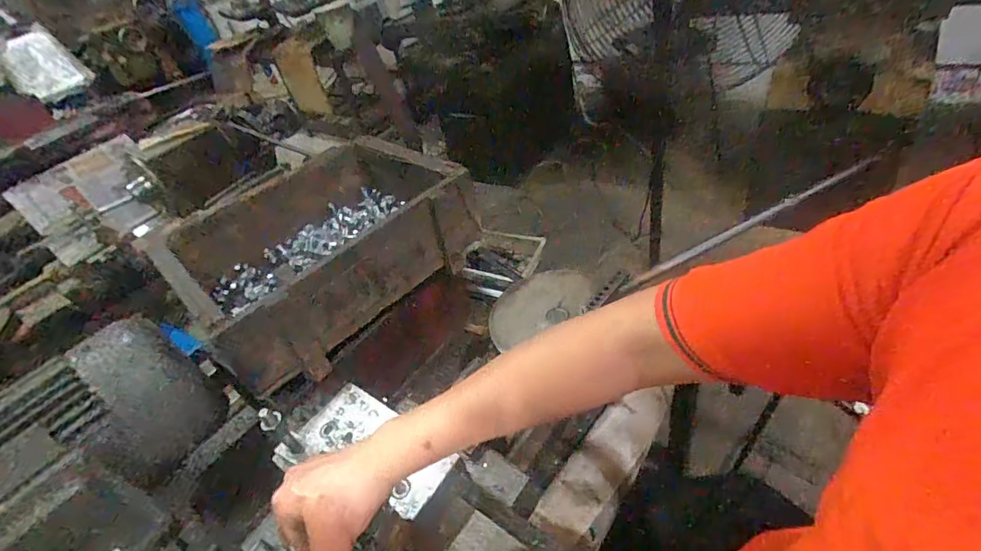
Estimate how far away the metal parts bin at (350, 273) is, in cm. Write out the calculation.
Opposite edges: (202, 326), (472, 181)
Real size ≈ 47.8 cm
Apparent size = √((472 − 202)² + (326 − 181)²) = 306 px
Focal length ≈ 470 px
Depth = focal length × real size ÷ apparent size = 470 × 47.8 ÷ 306 = 73.4 cm
